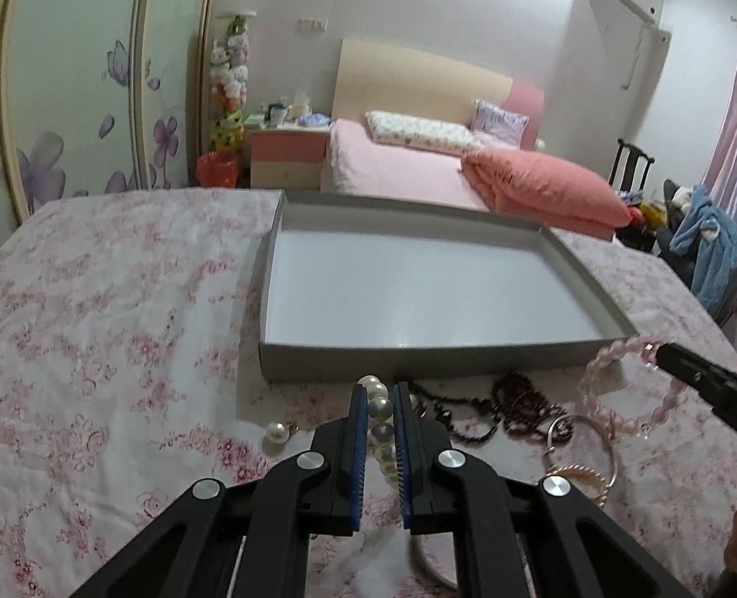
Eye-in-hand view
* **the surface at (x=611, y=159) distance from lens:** 2.31 m.
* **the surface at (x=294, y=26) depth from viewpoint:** 1.53 m.
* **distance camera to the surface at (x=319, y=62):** 1.72 m.
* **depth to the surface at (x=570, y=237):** 0.47 m.
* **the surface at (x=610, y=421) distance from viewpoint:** 0.20 m.
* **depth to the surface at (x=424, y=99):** 1.89 m.
